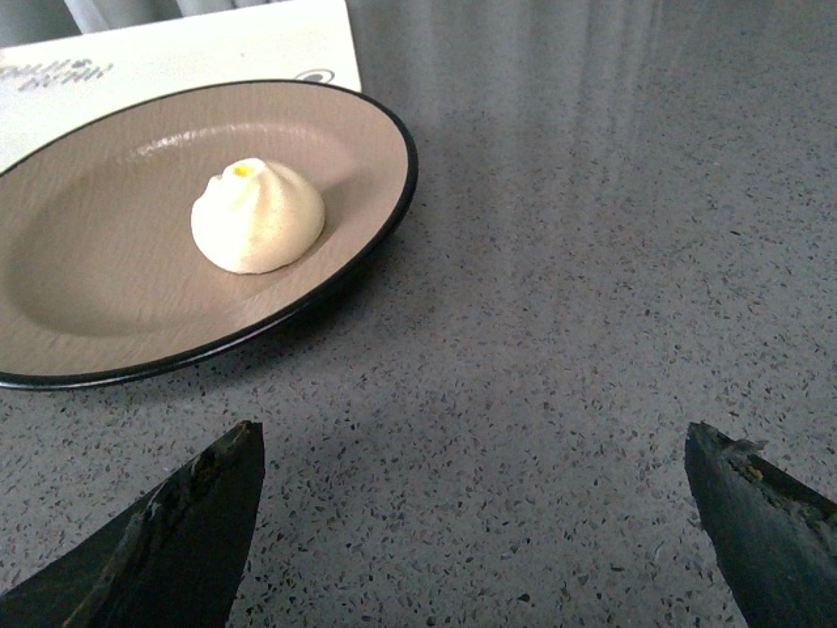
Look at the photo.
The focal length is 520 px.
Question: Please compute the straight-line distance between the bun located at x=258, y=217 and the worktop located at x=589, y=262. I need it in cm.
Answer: Somewhere around 15.2 centimetres.

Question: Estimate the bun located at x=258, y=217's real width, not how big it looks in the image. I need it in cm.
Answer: Around 5.0 centimetres across.

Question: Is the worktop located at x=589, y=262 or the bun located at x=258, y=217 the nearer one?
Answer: The bun is closer to the camera.

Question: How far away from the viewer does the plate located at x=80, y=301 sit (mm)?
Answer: It's about 232 millimetres away.

